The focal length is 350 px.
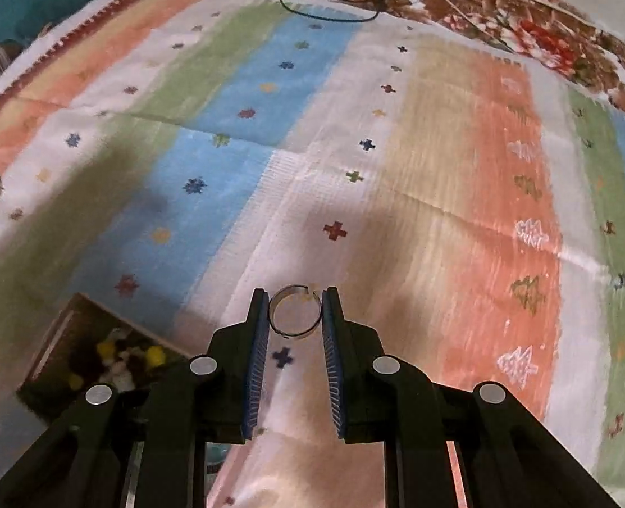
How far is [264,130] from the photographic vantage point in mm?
348

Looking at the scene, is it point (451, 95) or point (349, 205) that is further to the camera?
point (451, 95)

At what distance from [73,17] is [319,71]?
62.0 centimetres

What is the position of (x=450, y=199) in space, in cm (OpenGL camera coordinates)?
(13.4, 5.1, -31.3)

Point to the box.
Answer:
[77,358]

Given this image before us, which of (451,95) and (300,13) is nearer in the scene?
(451,95)

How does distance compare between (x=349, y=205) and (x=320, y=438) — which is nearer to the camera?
(x=320, y=438)

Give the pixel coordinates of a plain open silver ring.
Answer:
(296,310)

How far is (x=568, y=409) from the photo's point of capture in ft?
0.71

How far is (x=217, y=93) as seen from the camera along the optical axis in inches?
15.00

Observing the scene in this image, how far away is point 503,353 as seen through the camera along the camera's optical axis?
24.6 cm

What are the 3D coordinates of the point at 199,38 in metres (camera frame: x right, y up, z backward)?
(-0.178, 0.336, -0.447)

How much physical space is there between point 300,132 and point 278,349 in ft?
0.73

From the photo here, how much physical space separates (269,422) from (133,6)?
809mm

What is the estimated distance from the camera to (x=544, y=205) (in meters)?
0.32

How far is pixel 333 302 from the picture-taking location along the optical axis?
113 mm

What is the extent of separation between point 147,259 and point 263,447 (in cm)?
17.9

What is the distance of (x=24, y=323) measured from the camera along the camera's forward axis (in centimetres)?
22.5

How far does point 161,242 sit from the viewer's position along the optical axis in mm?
281
